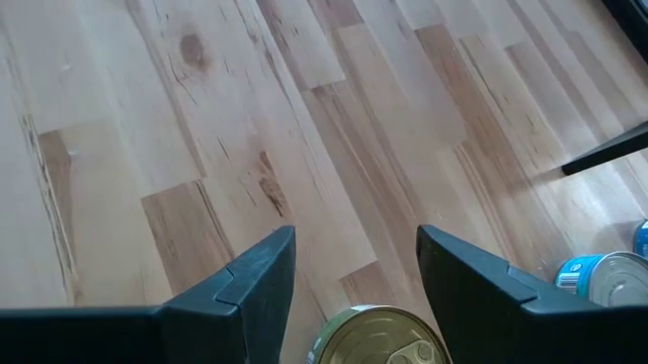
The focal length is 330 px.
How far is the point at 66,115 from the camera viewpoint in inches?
8.51

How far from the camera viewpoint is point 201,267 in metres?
0.209

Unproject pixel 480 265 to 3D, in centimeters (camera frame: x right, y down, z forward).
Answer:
(3.5, 1.9, 7.6)

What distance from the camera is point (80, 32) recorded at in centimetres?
23.5

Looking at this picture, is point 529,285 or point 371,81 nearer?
point 529,285

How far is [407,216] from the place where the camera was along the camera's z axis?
0.252 meters

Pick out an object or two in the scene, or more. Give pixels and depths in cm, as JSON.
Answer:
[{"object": "gold-topped tin", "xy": [385, 339], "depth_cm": 19.1}]

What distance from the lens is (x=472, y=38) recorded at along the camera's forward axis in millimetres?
326

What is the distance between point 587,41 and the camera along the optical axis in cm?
36.7

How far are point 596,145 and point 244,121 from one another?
13.25 inches

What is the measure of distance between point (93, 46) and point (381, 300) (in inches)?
10.80

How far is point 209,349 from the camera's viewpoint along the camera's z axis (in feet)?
0.149

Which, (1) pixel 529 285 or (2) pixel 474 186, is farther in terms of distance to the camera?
(2) pixel 474 186

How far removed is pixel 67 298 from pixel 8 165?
9.1cm

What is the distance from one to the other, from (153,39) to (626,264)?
397mm

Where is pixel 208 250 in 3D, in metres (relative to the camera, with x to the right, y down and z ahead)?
(-0.079, 0.044, 0.213)

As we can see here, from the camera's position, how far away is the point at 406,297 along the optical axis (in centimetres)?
23.4

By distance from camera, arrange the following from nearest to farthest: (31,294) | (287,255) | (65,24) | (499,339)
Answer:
(499,339)
(287,255)
(31,294)
(65,24)
